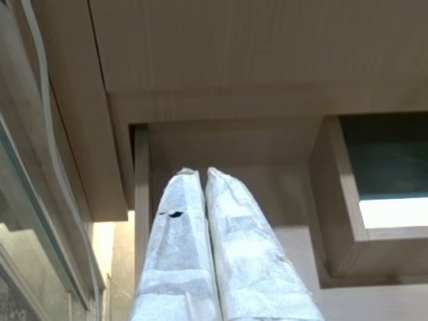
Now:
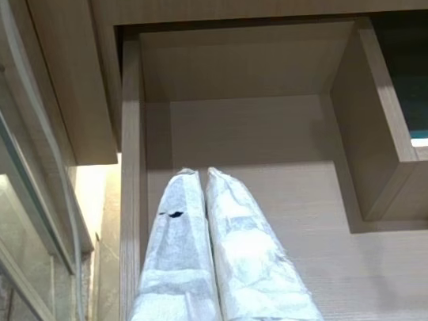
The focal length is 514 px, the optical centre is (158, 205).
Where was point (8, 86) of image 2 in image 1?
[43, 176]
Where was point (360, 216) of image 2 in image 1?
[328, 273]
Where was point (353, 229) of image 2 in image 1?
[322, 284]
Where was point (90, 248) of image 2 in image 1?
[102, 287]
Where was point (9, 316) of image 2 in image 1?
out of view
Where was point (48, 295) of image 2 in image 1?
out of view
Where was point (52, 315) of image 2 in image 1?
out of view
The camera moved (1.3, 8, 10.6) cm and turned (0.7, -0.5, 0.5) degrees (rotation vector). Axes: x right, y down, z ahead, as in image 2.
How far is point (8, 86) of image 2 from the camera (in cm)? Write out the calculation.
In image 1: (43, 176)
Lens distortion: small
Without the rotation = (43, 176) rotated by (-0.7, 0.5, -0.5) degrees = (48, 183)
Shift in y = 183 - 86 = 97 px
Pixels from centre = 183 - 205 = -22 px
Depth = (focal length * move down - pixels from centre * move ahead) / shift = (514 * 8 - (-22) * 10.6) / 97 = (4112 - (-233.2)) / 97 = 4345.2 / 97 = 44.8 cm
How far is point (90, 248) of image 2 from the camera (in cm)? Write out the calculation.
In image 1: (102, 287)
Lens distortion: small
Without the rotation = (102, 287) rotated by (-0.7, 0.5, -0.5) degrees = (107, 294)
Shift in y = 294 - 248 = 46 px
Pixels from centre = 294 - 205 = 89 px
Depth = (focal length * move down - pixels from centre * move ahead) / shift = (514 * 8 - 89 * 10.6) / 46 = (4112 - 943.4) / 46 = 3168.6 / 46 = 68.9 cm
